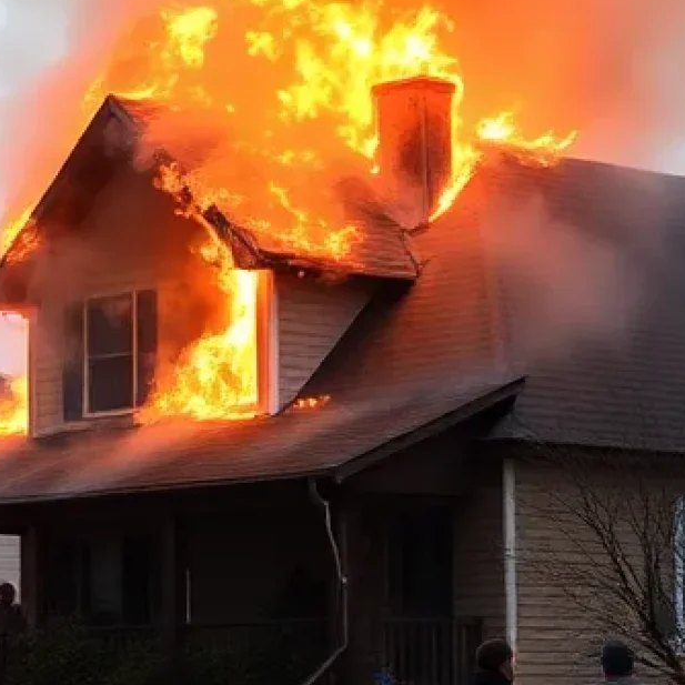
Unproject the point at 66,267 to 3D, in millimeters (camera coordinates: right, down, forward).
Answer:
(-3355, -916, 33037)

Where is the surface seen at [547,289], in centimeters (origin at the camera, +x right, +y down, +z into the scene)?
(232, -60, 3072)

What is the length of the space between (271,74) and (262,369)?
3.94 metres

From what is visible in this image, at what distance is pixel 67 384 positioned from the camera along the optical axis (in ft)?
109

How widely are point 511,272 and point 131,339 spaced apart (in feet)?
15.6

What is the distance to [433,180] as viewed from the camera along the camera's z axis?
32.7 meters

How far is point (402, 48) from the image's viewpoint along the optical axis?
32.4 m

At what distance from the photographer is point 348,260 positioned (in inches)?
1199

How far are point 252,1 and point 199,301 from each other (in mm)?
3622

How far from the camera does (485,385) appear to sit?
28.3 m

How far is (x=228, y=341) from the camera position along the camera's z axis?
3103cm

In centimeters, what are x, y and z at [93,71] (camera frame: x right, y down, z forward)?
(-302, -329, 3315)

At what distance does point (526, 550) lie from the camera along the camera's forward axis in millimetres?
28302

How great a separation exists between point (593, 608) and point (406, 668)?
2.24m

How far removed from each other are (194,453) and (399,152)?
17.4ft

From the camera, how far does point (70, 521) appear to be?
3138 centimetres

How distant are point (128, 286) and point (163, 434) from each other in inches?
82.3

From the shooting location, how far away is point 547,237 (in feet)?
104
